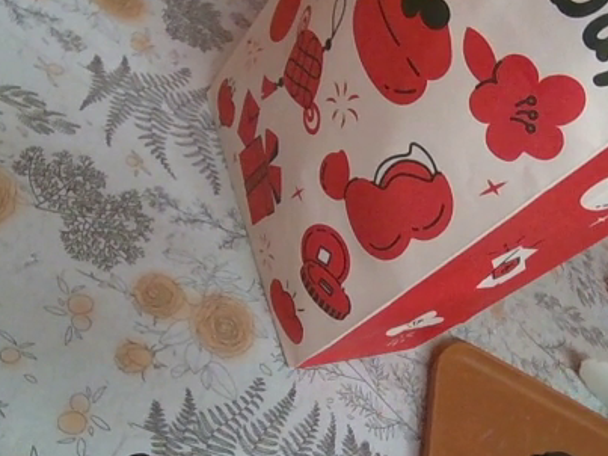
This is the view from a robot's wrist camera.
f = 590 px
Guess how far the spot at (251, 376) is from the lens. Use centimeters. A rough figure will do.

approximately 34 cm

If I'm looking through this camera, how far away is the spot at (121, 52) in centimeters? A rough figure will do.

approximately 41 cm

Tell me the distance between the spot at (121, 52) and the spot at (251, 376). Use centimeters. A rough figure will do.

approximately 24 cm

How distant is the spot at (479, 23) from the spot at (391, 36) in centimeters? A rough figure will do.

approximately 4 cm

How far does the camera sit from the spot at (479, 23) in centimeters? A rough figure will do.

approximately 22 cm

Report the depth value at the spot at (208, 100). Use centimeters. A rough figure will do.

approximately 43 cm

